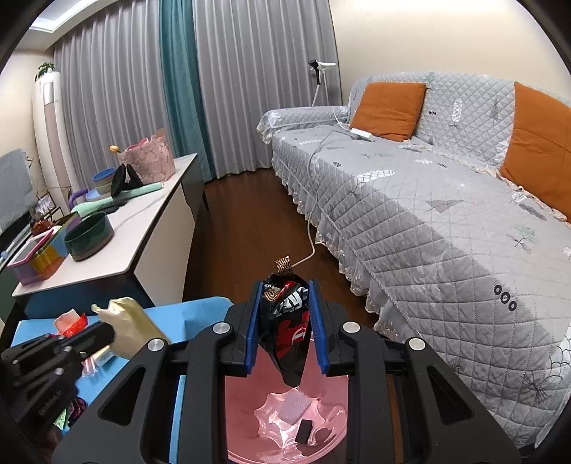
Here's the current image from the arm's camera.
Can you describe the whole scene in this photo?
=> It shows a living room with a long sofa under a grey quilted cover with orange cushions, a white-topped cabinet holding assorted items, and grey and teal curtains. In the foreground, a black gripper holds a dark, crumpled item with red markings above a pink basin, and another robot arm is at the left beside a blue surface.
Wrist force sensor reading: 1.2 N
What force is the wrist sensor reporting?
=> 1.2 N
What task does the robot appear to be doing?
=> Probably moving small items into or out of a basin.
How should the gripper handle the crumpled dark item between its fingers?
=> Grip it gently but securely, so it doesn't slip or tear.
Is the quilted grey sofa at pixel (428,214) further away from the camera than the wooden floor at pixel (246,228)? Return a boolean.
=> false
